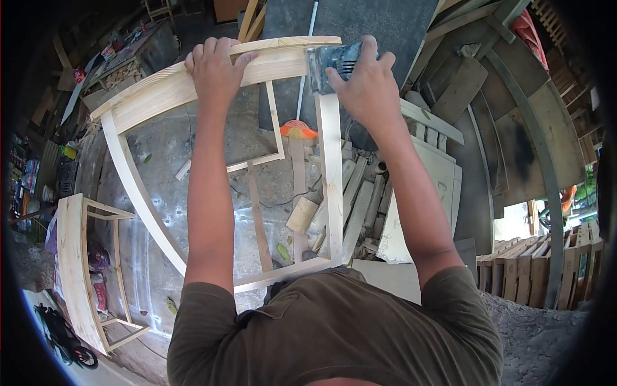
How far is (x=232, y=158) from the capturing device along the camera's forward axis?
1.572 m

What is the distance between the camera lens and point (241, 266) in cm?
133.7

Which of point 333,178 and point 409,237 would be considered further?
point 333,178

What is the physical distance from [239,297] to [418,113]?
1.826m

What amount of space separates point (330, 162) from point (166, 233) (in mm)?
492

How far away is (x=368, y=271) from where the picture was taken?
1.297m

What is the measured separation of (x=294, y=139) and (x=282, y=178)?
0.361m

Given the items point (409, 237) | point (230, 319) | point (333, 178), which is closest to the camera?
point (230, 319)

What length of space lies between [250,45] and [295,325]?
0.448 m

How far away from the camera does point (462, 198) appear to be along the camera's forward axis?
1091mm

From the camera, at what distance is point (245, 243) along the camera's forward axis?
55.15 inches

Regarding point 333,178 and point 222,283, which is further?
point 333,178

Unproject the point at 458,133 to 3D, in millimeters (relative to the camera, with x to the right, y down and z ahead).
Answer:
(1152, -453, 1179)

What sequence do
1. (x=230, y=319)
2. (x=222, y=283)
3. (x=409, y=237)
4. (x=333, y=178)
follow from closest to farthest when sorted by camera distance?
(x=230, y=319) → (x=222, y=283) → (x=409, y=237) → (x=333, y=178)

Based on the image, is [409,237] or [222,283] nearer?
[222,283]

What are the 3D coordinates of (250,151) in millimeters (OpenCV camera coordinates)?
(-509, -338, 1595)

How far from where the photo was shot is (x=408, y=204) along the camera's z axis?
0.908 feet

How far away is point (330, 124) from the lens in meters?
0.428

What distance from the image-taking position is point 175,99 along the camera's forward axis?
0.288 m

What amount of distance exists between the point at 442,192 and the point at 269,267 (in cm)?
110.6

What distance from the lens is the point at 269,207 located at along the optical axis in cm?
145.3

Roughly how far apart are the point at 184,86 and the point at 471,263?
170.2cm

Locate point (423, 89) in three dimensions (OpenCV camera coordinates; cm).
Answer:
(120.2, -109.1, 165.4)
